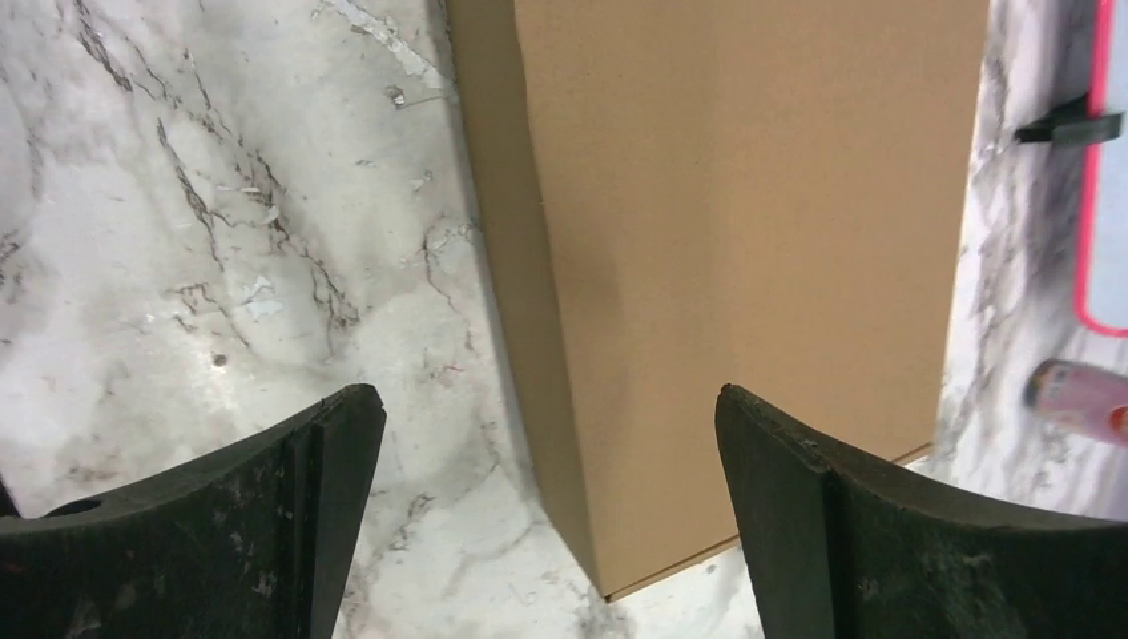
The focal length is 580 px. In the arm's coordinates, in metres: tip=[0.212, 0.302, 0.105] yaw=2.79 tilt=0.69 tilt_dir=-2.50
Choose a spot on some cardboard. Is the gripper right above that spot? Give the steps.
Cardboard: at (718, 143)
Spot straight below the gripper: (461, 309)
Gap right in the image ~ 0.068 m
Gap up in the image ~ 0.061 m
Image right, in the arm's axes = (cos(yaw), sin(yaw)) = (cos(2.79), sin(2.79)) = (-0.939, 0.344)
Image up, in the arm's axes = (-sin(yaw), cos(yaw)) = (-0.344, -0.939)
Move = gap right * image right + gap up * image up = 0.068 * (-0.939, 0.344) + 0.061 * (-0.344, -0.939) = (-0.085, -0.034) m
Target = tip + move = (0.212, 0.302) + (-0.085, -0.034) = (0.127, 0.268) m
Distance to move = sqrt((-0.085)**2 + (-0.034)**2) = 0.092 m
Lined up (within 0.02 m)? 0.092 >= 0.02, so no
